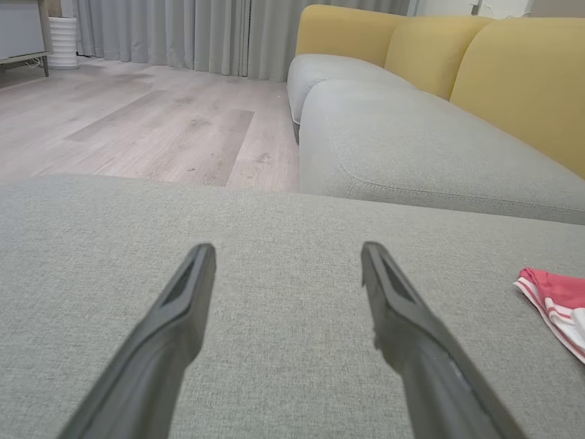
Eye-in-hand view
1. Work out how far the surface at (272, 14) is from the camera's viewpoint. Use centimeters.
around 330.1 cm
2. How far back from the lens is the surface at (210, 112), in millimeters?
around 2178 mm
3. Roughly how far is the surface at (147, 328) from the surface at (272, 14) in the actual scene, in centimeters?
around 372.7 cm
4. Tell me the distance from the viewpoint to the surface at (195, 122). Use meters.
around 1.941 m
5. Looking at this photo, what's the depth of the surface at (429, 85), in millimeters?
around 1744 mm
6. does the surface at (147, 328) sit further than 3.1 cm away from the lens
yes
